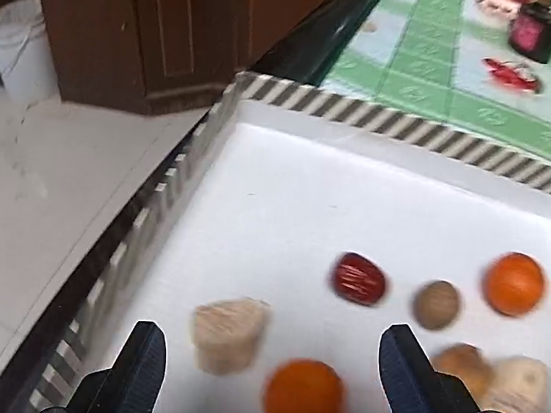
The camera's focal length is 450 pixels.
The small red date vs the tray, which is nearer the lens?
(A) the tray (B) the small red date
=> B
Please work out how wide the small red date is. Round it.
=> 3 cm
